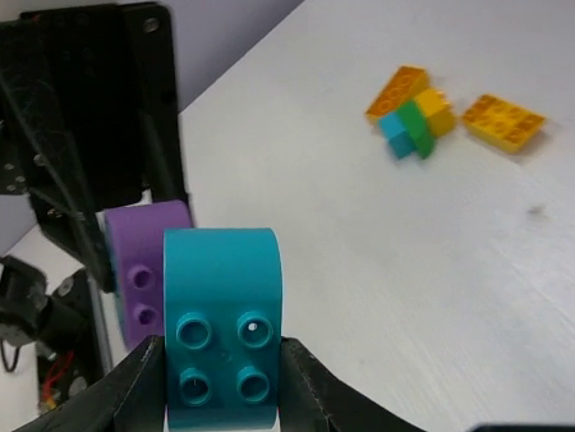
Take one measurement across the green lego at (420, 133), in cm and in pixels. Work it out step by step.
Real span ≈ 5.1 cm
Edges: (404, 104), (430, 152)
Span in the image = sqrt((430 - 404)^2 + (152 - 104)^2) = 55 px
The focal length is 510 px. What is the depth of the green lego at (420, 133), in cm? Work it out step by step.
Depth = focal length * real span / span in the image = 510 * 5.1 / 55 = 47.3 cm
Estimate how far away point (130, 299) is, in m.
0.197
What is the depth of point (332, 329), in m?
0.449
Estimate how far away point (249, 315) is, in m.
0.133
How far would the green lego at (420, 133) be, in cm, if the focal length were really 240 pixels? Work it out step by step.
Depth = focal length * real span / span in the image = 240 * 5.1 / 55 = 22.3 cm
